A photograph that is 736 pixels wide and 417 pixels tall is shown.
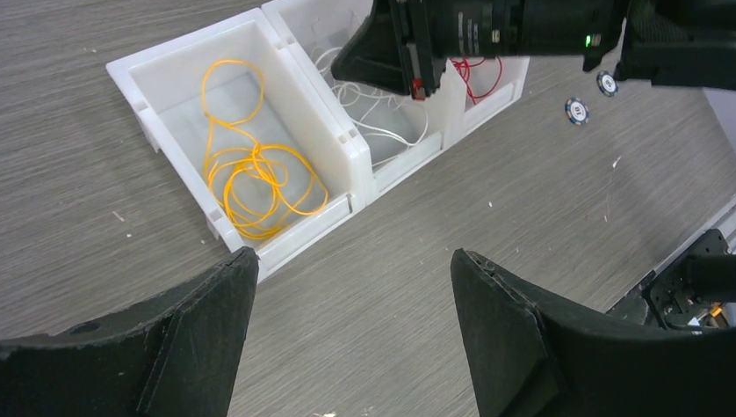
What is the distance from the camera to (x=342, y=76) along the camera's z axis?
0.33 meters

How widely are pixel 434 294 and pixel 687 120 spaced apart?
0.55 m

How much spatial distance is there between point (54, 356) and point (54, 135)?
0.34 meters

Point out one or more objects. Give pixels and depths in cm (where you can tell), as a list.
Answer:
- green light (589, 39): 22.3 cm
- table (487, 225): 43.2 cm
- yellow cables (254, 172)

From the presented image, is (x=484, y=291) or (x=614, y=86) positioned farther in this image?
(x=614, y=86)

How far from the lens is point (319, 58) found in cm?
38.8

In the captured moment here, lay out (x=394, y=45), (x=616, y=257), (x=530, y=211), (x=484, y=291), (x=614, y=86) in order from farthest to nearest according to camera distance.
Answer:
(x=614, y=86)
(x=616, y=257)
(x=530, y=211)
(x=394, y=45)
(x=484, y=291)

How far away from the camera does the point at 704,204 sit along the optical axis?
0.59 m

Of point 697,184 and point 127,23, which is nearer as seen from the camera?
point 127,23

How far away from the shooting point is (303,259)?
0.35 metres

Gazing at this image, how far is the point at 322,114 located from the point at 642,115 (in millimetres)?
533

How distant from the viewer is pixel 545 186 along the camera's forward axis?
0.47 meters

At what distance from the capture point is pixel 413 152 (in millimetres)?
362

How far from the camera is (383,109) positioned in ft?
1.34

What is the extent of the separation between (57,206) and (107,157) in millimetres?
52

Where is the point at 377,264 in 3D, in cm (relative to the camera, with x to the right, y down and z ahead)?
(0.9, 5.5, 37.6)

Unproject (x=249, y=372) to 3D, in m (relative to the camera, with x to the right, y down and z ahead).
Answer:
(-0.099, 0.138, 0.318)

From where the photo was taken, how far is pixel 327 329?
347 mm
